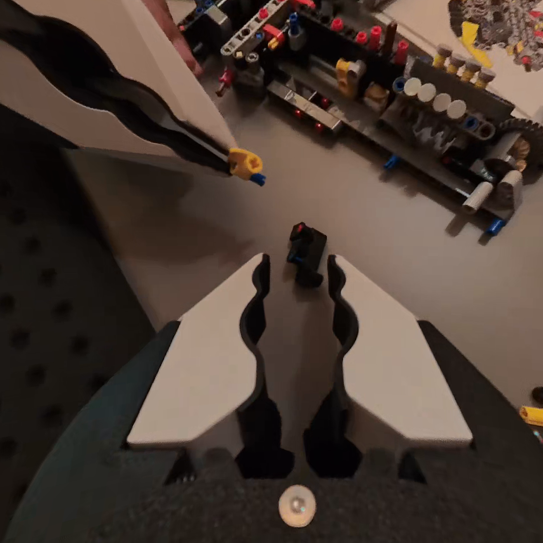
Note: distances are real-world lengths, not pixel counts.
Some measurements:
As the crow flies, the spot at <13, 58> to the spot at <464, 425> is 7.4 inches.
The depth at the spot at <279, 95> is 7.7 inches.
Measured from the camera, the closer of the spot at <274, 49> and the spot at <398, 443> is the spot at <398, 443>.
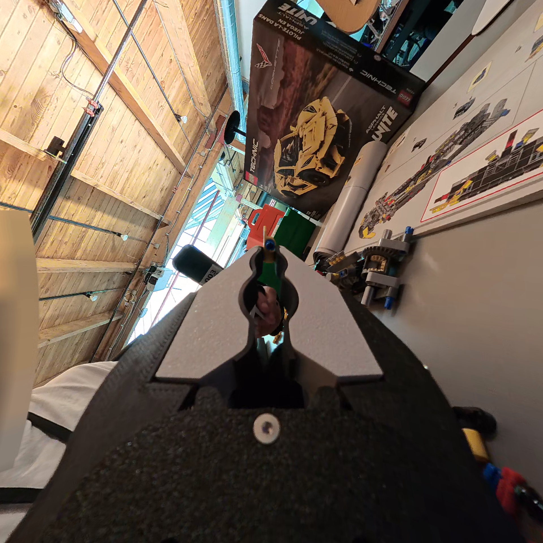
As the crow flies, the spot at <163, 3> to the spot at <478, 307> is 182.2 inches.
The depth at the spot at <208, 383> is 2.5 inches.
Measured from the camera, the closer of the spot at <375, 104> and the spot at <163, 3> is the spot at <375, 104>.
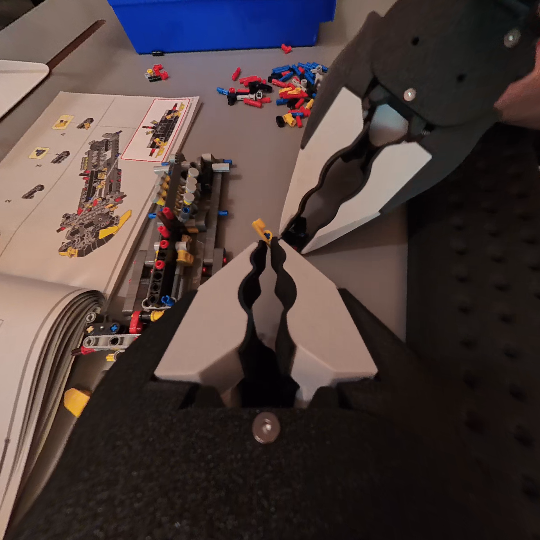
As the crow flies, the spot at <453, 389> to the spot at <419, 176> is 4.9 inches.
The depth at the spot at <453, 389> is 5.0 inches.
Measured from the camera, the closer of the spot at <419, 176> and the spot at <125, 8> is the spot at <419, 176>.
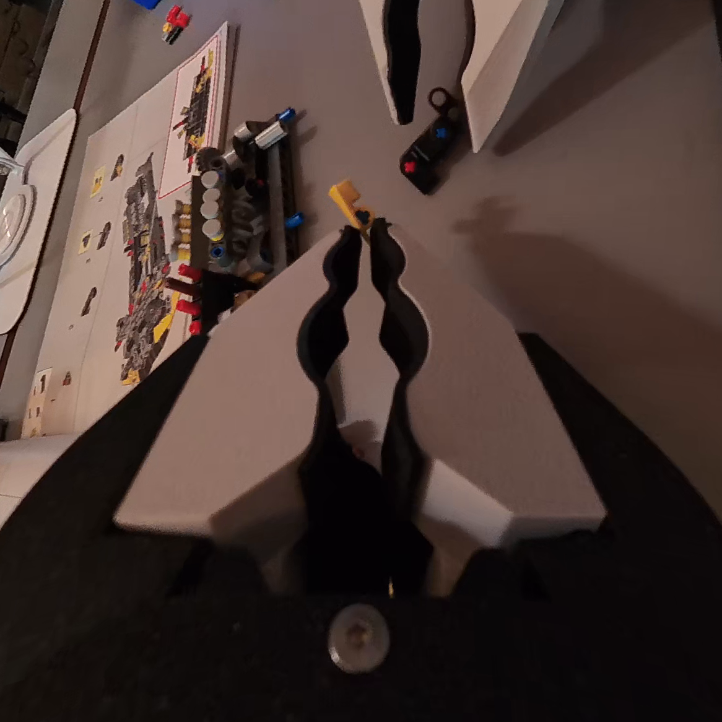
As the crow flies, the spot at <468, 524> to the spot at <18, 326> is 18.6 inches.
The depth at the spot at <580, 507> is 2.7 inches.
Measured from the camera, the closer of the spot at <384, 35> and the spot at <18, 326> is the spot at <384, 35>.
